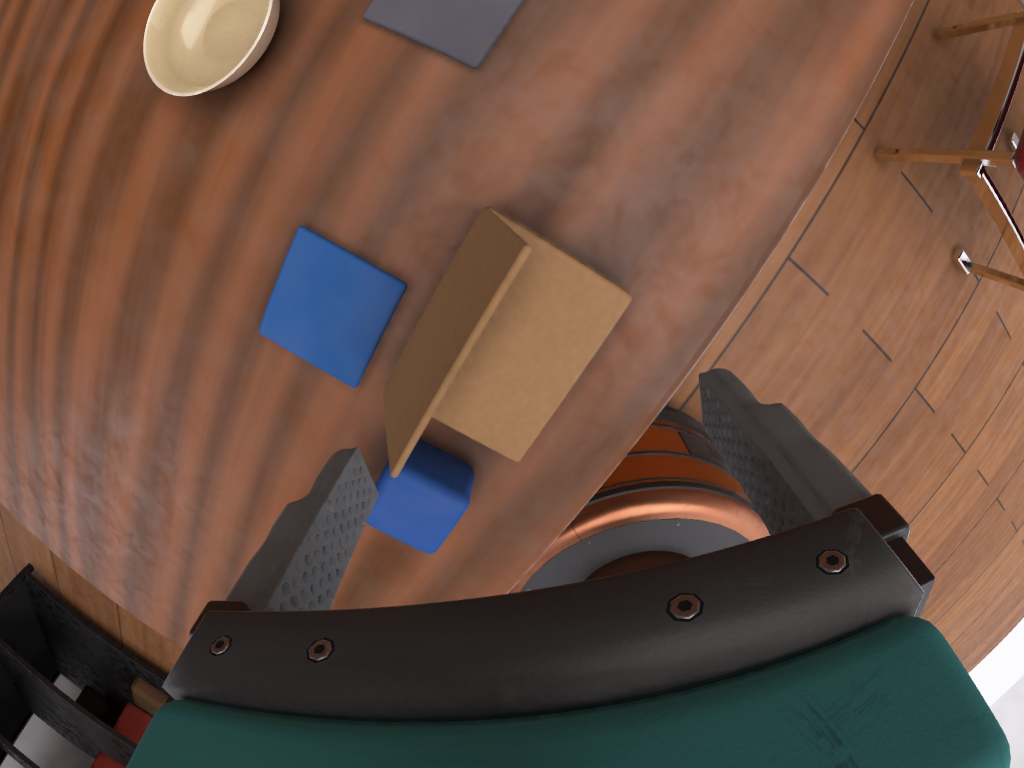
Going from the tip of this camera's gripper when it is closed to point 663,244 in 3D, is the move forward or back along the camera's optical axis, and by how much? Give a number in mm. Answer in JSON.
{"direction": "forward", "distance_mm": 132}

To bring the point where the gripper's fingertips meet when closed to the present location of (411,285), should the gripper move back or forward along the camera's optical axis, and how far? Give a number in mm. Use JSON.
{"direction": "forward", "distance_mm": 148}

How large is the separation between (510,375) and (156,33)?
0.339 m

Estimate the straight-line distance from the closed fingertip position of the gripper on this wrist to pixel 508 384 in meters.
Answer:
0.143

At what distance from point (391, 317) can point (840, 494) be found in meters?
0.275

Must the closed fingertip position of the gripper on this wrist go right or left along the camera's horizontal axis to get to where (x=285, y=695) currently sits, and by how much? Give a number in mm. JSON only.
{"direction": "left", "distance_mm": 36}

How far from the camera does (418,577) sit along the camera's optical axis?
396mm

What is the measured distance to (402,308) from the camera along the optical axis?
1.002 feet

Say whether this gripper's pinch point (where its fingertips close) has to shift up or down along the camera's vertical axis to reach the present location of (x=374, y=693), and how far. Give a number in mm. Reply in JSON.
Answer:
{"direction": "down", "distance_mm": 21}

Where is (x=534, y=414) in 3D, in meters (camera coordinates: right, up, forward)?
(0.014, -0.019, 0.300)

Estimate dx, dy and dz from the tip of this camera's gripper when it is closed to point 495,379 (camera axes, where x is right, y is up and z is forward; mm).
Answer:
(-15, 20, 140)

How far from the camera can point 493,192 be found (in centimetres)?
27.6

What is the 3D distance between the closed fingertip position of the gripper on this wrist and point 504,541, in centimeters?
24.9

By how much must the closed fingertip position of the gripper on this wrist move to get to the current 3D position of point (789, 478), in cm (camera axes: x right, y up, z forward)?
(5.1, -0.2, -6.6)

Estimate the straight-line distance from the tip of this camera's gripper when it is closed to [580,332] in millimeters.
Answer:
140

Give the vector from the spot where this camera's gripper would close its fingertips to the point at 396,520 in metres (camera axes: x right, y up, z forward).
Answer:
(-0.082, -0.074, 0.158)

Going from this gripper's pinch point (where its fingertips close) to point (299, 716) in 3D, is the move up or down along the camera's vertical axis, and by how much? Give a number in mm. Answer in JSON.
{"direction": "down", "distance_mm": 27}

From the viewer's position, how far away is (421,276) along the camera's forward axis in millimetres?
297

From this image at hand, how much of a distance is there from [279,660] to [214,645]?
0.050 ft

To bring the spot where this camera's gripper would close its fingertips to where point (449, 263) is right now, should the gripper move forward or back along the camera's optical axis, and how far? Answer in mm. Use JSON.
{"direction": "forward", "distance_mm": 142}
